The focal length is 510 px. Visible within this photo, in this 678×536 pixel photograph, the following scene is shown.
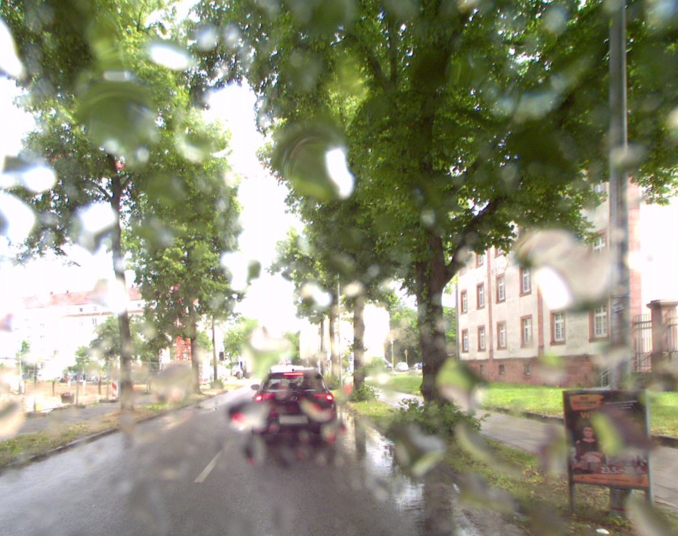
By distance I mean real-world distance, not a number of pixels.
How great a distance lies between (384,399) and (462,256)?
45.0 feet

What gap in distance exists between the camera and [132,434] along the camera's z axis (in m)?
11.9

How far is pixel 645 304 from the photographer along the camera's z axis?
958 inches

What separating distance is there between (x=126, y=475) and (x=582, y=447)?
5976 mm

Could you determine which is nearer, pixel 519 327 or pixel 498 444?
pixel 498 444

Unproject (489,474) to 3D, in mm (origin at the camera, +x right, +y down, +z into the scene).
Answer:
(1929, 2626, 6449)

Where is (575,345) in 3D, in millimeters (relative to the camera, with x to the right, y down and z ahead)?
(12416, 4218, 28243)

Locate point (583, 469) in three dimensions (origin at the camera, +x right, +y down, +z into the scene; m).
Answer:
(2.32, 1.91, 4.88)

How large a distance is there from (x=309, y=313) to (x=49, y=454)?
37495 mm

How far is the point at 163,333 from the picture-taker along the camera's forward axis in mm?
26935

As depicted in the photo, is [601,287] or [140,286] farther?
[140,286]

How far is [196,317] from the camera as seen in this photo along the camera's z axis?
27.7m

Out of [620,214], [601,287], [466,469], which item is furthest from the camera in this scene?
[601,287]

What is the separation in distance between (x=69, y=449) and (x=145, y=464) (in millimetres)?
3305

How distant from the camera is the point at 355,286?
22.0 m

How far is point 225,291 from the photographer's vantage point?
2953cm

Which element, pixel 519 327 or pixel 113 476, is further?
pixel 519 327

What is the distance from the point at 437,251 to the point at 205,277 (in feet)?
62.6

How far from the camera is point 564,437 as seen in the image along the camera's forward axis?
194 inches

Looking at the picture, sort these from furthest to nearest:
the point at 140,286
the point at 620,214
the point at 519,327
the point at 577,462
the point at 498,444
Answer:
the point at 519,327
the point at 140,286
the point at 498,444
the point at 620,214
the point at 577,462

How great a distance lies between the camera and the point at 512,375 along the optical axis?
35.3 m

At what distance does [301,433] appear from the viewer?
942 centimetres

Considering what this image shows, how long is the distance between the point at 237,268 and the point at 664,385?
70.5 ft
